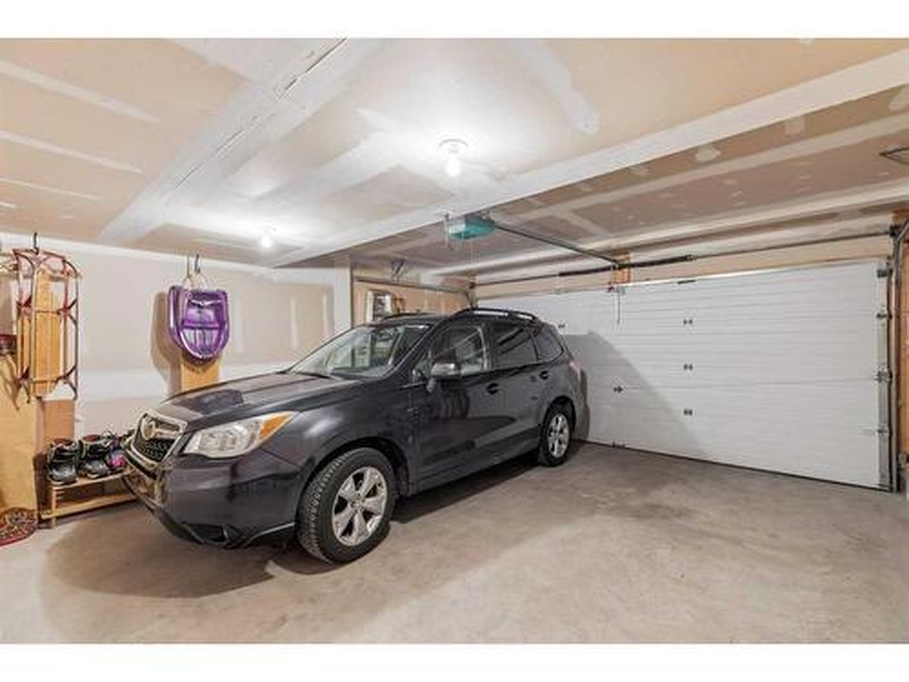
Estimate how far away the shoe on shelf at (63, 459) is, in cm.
318.0
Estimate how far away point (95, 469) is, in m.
3.33
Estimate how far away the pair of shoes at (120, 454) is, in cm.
343.2
